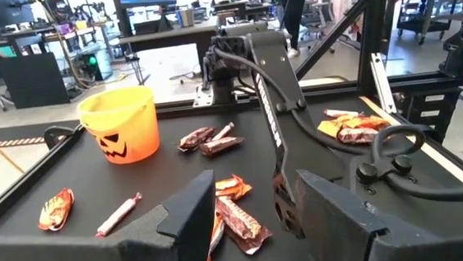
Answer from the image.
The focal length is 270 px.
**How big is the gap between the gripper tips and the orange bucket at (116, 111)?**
41.0 cm

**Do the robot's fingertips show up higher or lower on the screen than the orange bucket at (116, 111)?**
lower

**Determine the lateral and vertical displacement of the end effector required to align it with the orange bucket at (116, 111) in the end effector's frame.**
left by 20.8 cm, down by 5.5 cm

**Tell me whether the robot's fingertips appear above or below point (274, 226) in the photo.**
above

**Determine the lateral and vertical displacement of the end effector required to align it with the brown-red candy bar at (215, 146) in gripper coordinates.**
left by 4.1 cm, down by 12.9 cm

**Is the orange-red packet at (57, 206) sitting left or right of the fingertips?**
left

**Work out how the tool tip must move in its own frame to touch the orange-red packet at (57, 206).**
left by 27.1 cm, down by 17.4 cm, forward by 24.2 cm

